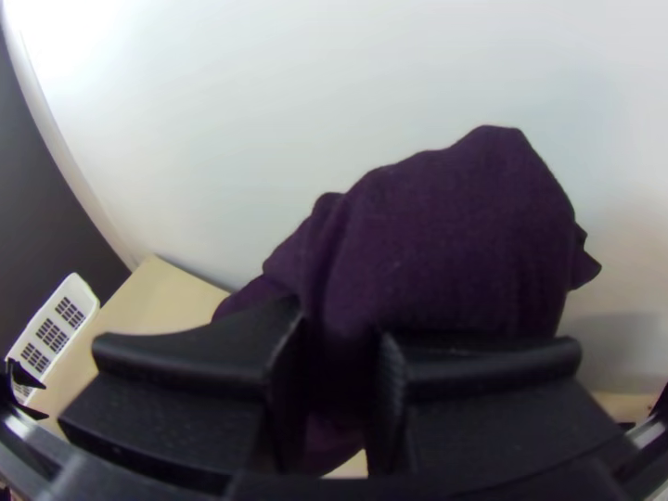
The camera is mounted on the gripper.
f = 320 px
(1) Please compare the point at column 194, row 324 and the point at column 539, row 137 and say which is nearer to the camera.
Solution: point at column 539, row 137
(2) Which one is closer up, the point at column 224, row 56 or the point at column 209, row 226?
Solution: point at column 224, row 56
(3) Tell me which of the point at column 202, row 302 and the point at column 605, row 300 is more distant from the lens.
Solution: point at column 202, row 302
(4) Say the depth of the point at column 204, row 76. (in millimeters) Number only.
Solution: 315
